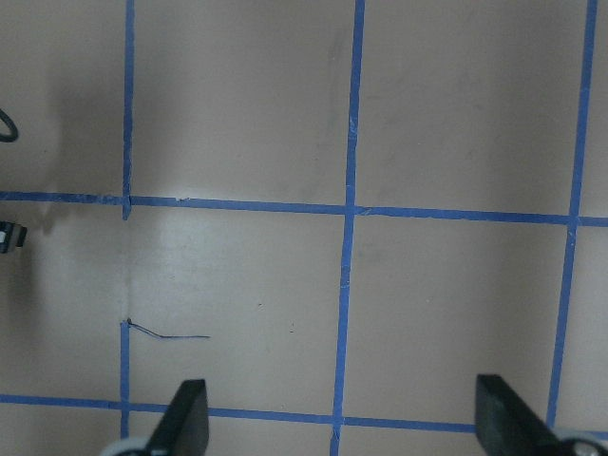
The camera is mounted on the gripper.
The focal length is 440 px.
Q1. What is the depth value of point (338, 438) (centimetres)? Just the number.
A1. 50.1

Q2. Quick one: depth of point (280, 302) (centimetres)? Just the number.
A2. 48.8

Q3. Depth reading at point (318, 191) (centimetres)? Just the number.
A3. 47.4

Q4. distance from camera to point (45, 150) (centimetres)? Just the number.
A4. 48.0

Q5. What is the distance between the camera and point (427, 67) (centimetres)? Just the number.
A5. 45.7

